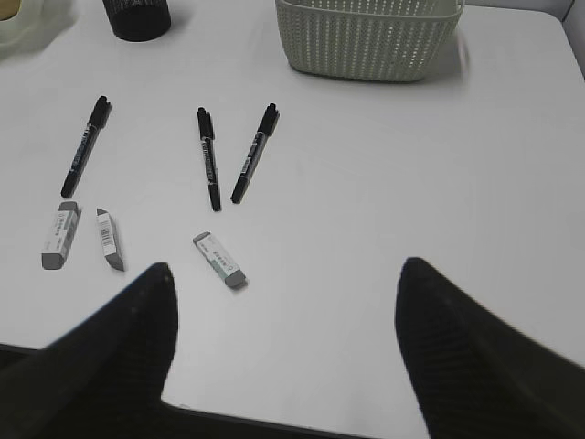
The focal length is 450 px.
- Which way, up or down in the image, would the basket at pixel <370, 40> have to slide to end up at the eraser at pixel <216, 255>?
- Down.
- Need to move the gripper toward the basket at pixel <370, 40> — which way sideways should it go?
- Right.
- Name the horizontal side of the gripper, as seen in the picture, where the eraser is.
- Left.
